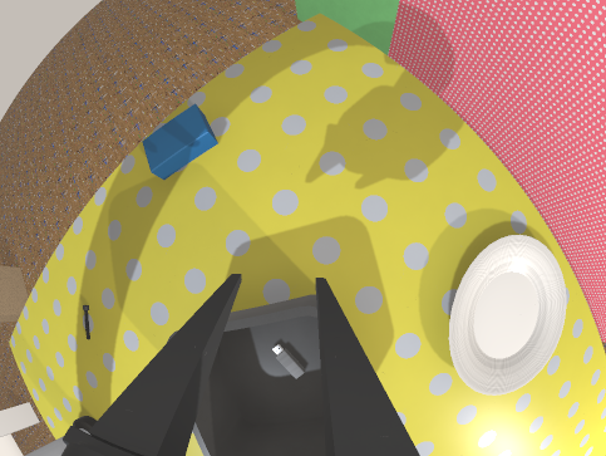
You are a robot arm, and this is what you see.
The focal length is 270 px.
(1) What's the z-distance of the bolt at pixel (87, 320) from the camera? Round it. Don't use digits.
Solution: Twenty-four centimetres.
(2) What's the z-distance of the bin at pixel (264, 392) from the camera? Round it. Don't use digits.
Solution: Twenty-one centimetres.
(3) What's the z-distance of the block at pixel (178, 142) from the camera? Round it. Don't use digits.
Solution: Twenty-three centimetres.
